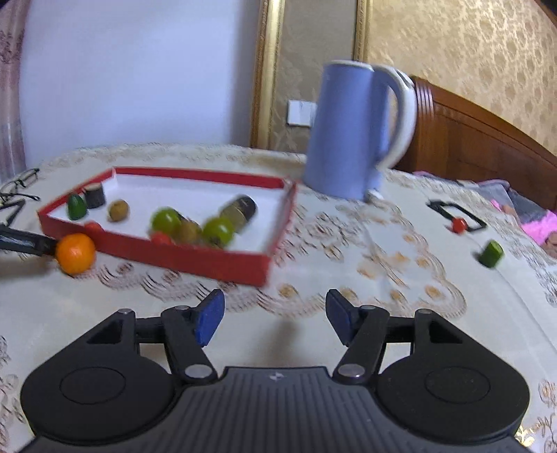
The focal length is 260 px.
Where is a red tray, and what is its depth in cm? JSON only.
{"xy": [209, 260], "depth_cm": 21.1}
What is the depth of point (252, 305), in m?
0.20
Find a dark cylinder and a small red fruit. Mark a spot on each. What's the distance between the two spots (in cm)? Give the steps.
Dark cylinder: at (240, 211), depth ~ 28.1 cm
Small red fruit: at (459, 225), depth ~ 34.3 cm
Gap in the image plane ~ 33.2 cm
Depth gap = 34.3 - 28.1 = 6.2 cm
Total distance = sqrt(gap in the image plane**2 + depth gap**2) = sqrt(33.2**2 + 6.2**2) = 33.8 cm
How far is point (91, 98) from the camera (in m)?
0.80
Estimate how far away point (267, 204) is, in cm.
35.8
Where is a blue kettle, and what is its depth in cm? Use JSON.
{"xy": [352, 129], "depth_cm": 37.1}
